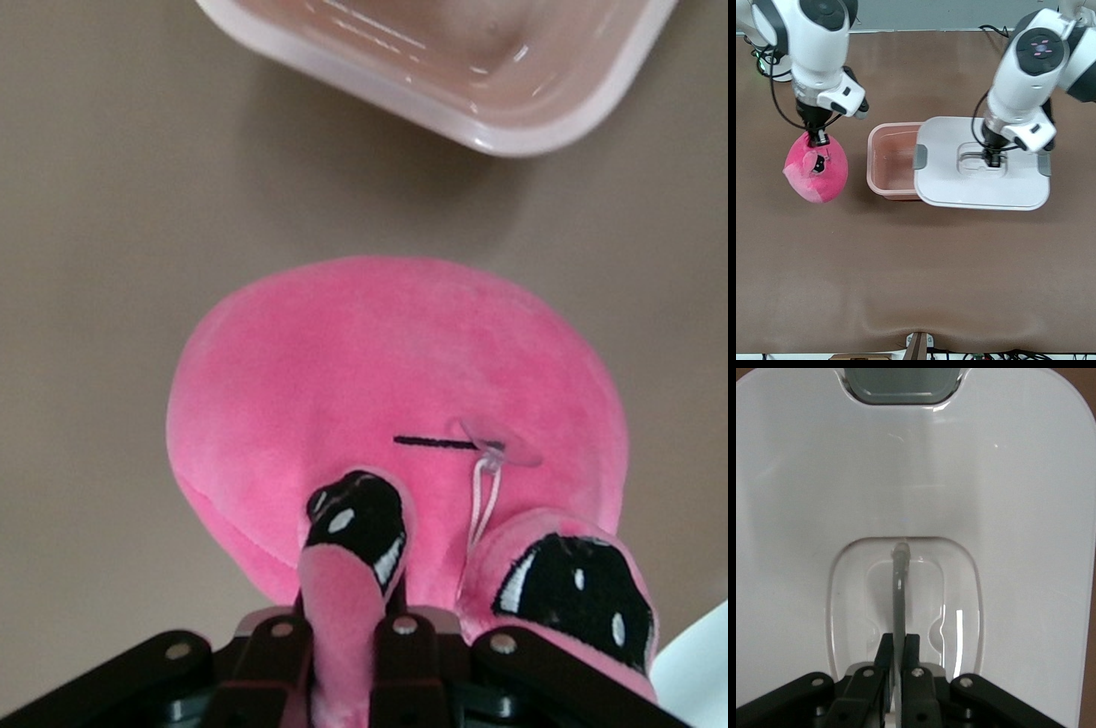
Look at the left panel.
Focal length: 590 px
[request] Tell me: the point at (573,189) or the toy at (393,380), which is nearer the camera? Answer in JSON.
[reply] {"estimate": "toy at (393,380)"}
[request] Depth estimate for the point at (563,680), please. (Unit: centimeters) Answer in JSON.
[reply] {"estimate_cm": 9.6}
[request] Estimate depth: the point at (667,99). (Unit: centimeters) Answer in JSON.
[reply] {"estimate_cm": 40.4}
